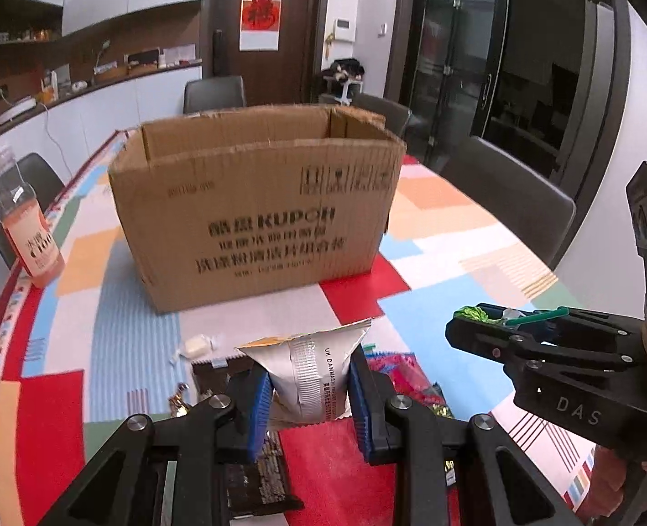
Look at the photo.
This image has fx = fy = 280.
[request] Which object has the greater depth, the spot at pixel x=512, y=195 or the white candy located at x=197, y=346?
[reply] The spot at pixel x=512, y=195
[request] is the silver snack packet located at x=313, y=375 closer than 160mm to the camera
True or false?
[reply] True
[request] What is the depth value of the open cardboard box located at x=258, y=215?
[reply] About 21.0cm
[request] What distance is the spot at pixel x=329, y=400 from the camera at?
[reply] About 10.3cm
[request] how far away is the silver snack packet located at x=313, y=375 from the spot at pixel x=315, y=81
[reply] About 256.3cm
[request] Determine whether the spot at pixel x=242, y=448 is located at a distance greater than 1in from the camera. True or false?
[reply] True
